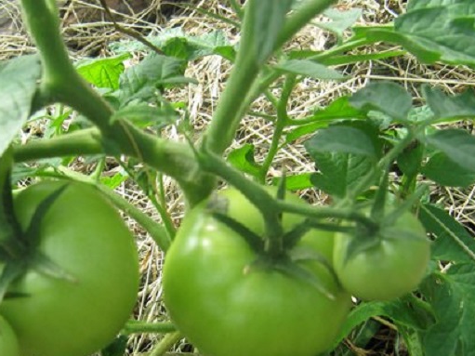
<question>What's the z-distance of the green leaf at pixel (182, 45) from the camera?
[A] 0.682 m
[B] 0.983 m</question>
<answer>A</answer>
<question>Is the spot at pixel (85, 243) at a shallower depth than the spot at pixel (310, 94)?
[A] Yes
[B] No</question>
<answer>A</answer>
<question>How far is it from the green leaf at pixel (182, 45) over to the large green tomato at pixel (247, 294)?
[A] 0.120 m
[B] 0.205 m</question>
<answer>B</answer>
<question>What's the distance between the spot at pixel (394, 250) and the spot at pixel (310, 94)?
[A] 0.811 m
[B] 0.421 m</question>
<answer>B</answer>
